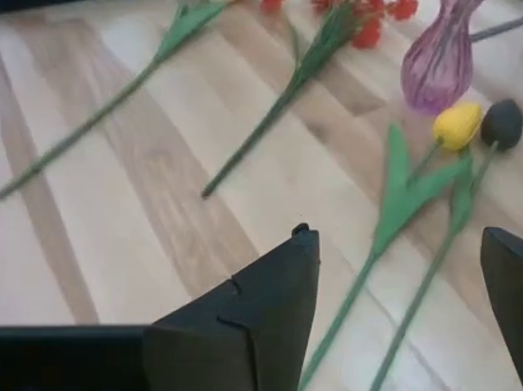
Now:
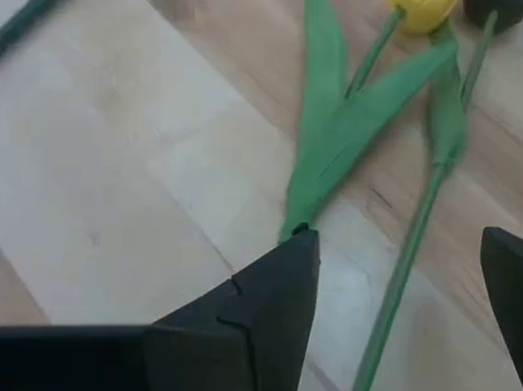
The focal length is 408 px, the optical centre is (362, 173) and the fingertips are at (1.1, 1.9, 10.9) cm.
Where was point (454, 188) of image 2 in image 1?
[463, 237]
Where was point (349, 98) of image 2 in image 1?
[409, 185]
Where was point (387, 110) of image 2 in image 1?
[429, 194]
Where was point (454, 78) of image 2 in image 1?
[468, 178]
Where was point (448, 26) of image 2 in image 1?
[468, 148]
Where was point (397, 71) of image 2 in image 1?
[436, 173]
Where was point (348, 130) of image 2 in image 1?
[407, 203]
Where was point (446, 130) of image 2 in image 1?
[460, 206]
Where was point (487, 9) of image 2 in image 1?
[492, 139]
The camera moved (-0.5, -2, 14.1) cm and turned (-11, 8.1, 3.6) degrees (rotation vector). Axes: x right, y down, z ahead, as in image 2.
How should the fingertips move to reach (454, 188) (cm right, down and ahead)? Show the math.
Same point in image 1: (463, 237)
Lens distortion: small
Without the rotation = (463, 237) rotated by (11, -8.1, -3.6) degrees = (404, 153)
Parallax in x = 404 - 454 = -50 px
Pixels from centre = 404 - 362 = 42 px
Depth = (focal length * move right - pixels from centre * move ahead) / parallax = (408 * (-0.5) - 42 * 14.1) / (-50) = (-204 - 592.2) / (-50) = -796.2 / (-50) = 15.9 cm
Right of the camera = (x - centre x) * depth / focal length = (454 - 362) * 15.9 / 408 = 3.6 cm
Down from the camera = (y - centre y) * depth / focal length = (188 - 173) * 15.9 / 408 = 0.6 cm
Offset = (right, down, depth) - fingertips = (3.6, 0.6, 15.9) - (1.1, 1.9, 10.9) = (2.5, -1.3, 5.0) cm
Between the fingers? no
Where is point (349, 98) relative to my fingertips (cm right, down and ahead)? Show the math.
Same point in image 1: (409, 185)
Lens distortion: small
Without the rotation = (409, 185) rotated by (11, -8.1, -3.6) degrees = (349, 105)
Parallax in y = 105 - 98 = 7 px, too small to triangulate
Estimated depth: about 15.1 cm
Right of the camera = (x - centre x) * depth / focal length = (349 - 362) * 15.1 / 408 = -0.5 cm
Down from the camera = (y - centre y) * depth / focal length = (98 - 173) * 15.1 / 408 = -2.8 cm
Offset = (right, down, depth) - fingertips = (-0.5, -2.8, 15.1) - (1.1, 1.9, 10.9) = (-1.6, -4.7, 4.2) cm
Between the fingers? no
